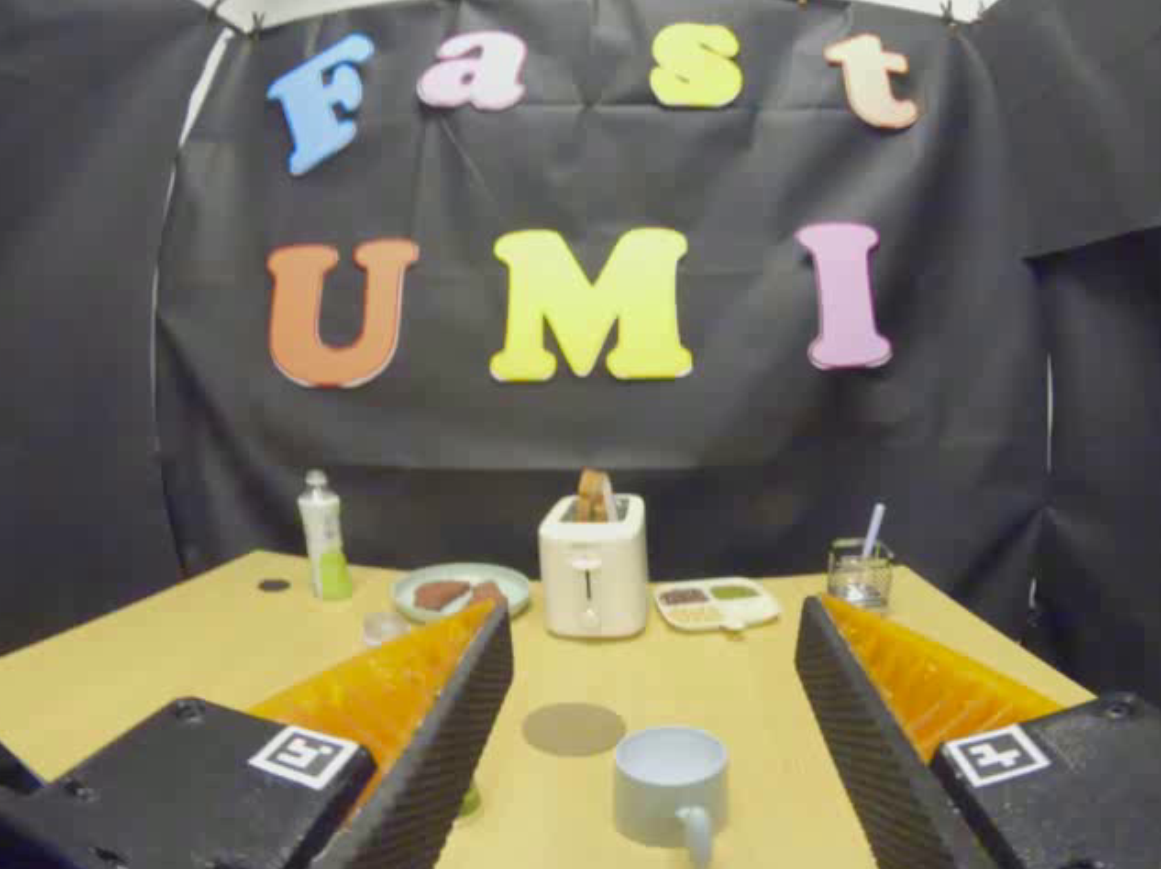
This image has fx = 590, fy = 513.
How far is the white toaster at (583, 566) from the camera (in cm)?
70.0
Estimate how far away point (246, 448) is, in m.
0.89
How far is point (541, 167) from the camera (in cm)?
101.5
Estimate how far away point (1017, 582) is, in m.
1.02
